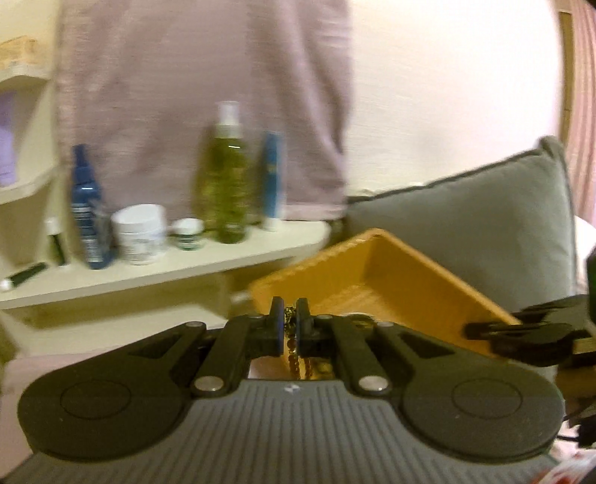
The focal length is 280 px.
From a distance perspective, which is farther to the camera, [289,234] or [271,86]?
[289,234]

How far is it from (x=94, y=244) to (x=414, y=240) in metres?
0.401

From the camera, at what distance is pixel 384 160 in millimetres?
529

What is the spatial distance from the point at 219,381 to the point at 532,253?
0.364 meters

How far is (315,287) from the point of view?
0.371 m

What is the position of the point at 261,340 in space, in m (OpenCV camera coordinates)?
(-0.013, 0.034, 0.093)

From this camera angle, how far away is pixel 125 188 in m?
0.290

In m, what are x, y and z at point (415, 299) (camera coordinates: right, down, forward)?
(0.148, 0.073, 0.328)

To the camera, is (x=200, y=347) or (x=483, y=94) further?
(x=483, y=94)

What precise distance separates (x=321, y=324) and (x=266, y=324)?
0.021 meters

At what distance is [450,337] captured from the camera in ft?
0.913

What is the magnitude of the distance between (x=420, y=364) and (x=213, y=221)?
32.1cm

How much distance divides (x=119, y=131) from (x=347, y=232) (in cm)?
37.5

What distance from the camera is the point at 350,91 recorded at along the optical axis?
0.370 m

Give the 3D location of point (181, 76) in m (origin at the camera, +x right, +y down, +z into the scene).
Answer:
(-0.136, -0.193, 0.265)

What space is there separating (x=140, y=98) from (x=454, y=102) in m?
0.670

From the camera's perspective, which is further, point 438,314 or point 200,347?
point 438,314

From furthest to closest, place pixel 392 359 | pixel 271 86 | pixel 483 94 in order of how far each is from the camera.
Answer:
1. pixel 483 94
2. pixel 271 86
3. pixel 392 359

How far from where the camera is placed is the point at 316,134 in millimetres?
379

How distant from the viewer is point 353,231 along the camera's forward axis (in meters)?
0.453

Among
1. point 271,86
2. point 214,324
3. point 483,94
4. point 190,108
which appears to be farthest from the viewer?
point 483,94

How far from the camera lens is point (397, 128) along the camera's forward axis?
0.510 metres

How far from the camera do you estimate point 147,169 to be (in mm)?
296
